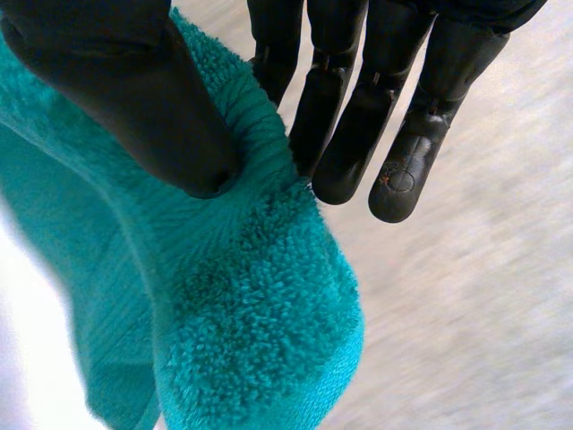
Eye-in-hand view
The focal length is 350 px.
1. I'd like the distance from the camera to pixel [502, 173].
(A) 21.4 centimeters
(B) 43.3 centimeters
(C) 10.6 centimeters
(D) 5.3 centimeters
(B)
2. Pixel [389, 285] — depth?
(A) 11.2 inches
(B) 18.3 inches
(B)
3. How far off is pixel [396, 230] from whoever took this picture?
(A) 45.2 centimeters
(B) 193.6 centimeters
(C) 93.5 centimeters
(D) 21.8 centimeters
(A)
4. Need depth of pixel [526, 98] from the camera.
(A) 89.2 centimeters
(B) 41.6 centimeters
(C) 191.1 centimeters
(B)
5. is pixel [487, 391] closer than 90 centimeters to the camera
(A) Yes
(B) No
(A)
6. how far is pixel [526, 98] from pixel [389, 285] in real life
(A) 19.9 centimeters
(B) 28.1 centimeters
(B)
